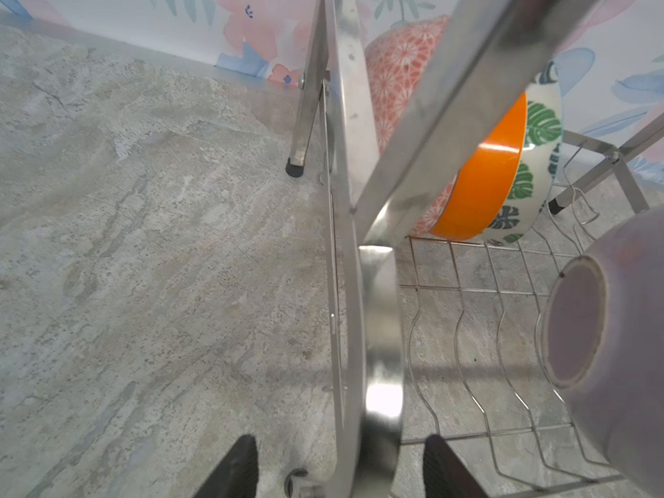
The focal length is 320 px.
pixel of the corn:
Not in frame.
